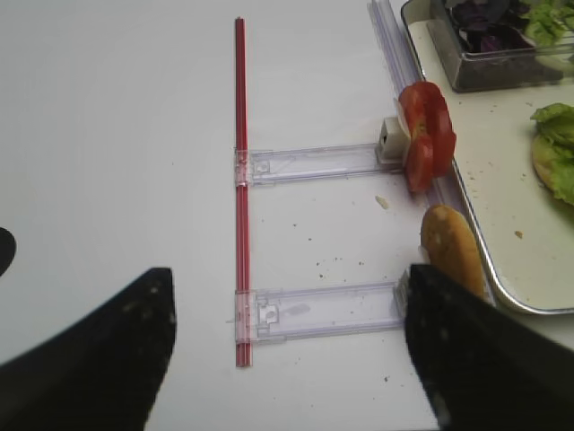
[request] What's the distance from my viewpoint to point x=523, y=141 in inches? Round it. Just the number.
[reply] 16
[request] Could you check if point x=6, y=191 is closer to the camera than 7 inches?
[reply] No.
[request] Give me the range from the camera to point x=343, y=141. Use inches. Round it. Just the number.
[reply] 17
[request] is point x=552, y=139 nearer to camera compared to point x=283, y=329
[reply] No.
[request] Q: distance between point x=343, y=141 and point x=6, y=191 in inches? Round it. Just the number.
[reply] 12
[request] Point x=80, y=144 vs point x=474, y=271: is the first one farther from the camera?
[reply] Yes.
